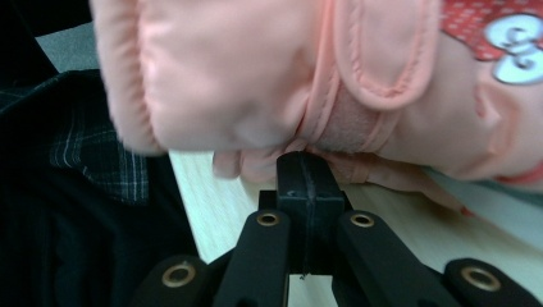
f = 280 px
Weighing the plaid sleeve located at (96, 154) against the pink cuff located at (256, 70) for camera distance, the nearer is the pink cuff.
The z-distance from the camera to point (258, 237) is 6.4cm.
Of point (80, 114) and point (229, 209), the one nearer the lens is point (229, 209).
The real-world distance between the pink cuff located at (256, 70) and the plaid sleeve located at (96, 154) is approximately 21.1cm.
